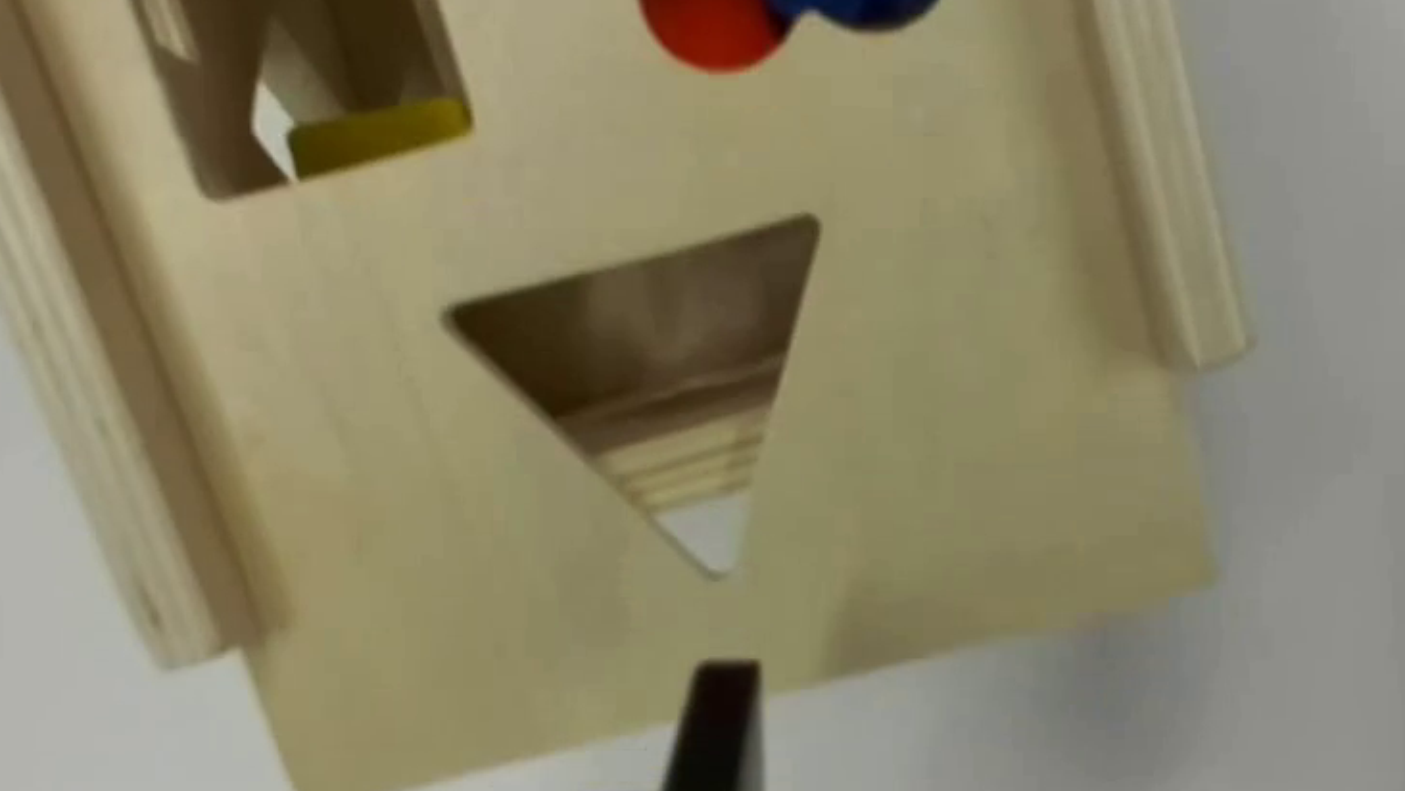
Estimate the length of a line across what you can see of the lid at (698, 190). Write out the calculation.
Actual span ~ 13.9 cm
Edges: (21, 354), (1184, 74)
Apparent span = sqrt((1184 - 21)**2 + (354 - 74)**2) = 1196 px
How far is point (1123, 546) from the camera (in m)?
0.184
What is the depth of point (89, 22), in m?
0.166
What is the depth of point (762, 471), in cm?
18.1
